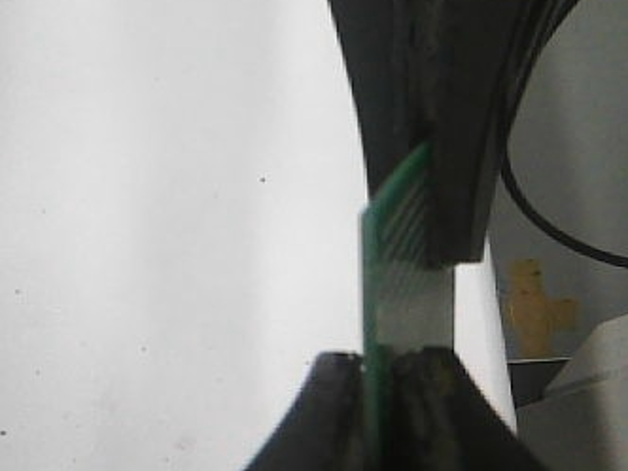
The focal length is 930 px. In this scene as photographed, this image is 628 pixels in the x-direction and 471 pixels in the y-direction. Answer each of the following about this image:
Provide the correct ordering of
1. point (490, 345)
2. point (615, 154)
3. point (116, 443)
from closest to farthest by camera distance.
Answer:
point (116, 443)
point (490, 345)
point (615, 154)

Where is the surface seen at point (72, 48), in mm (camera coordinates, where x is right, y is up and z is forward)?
(-95, 75, 375)

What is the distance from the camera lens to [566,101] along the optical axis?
130.5 centimetres

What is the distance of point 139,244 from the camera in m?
0.338

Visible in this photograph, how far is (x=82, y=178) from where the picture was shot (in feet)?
1.145

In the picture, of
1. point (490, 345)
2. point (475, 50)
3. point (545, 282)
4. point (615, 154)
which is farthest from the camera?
point (615, 154)

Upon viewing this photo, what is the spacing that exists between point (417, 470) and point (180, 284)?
24.1cm

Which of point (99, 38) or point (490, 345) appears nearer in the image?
point (490, 345)

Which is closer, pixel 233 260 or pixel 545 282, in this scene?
pixel 233 260

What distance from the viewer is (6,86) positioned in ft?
1.197

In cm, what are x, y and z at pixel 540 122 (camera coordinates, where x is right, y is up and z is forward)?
(32.0, 16.1, 128.9)

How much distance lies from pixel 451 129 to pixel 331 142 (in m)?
0.230

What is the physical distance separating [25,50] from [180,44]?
5.9 cm

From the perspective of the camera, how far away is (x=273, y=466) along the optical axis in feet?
0.305

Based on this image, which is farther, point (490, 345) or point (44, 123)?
point (44, 123)

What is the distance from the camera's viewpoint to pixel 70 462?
30.4 centimetres

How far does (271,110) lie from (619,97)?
1060 mm

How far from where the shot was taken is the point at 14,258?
0.333 meters

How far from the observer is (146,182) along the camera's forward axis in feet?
1.149

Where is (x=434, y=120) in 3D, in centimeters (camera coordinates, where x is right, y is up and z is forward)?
(1.8, 1.7, 13.5)

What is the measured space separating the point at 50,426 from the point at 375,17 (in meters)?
0.218

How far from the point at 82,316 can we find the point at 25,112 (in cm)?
8.7

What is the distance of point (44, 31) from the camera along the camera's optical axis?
0.378 meters
